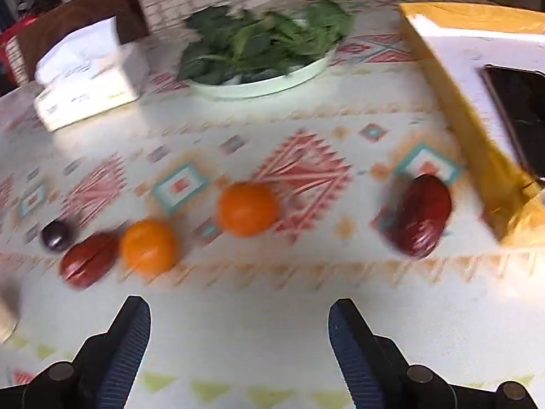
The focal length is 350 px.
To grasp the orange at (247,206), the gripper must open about 36 mm.
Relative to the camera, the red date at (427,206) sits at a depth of 158 mm.
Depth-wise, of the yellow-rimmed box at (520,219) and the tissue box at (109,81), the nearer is the yellow-rimmed box.
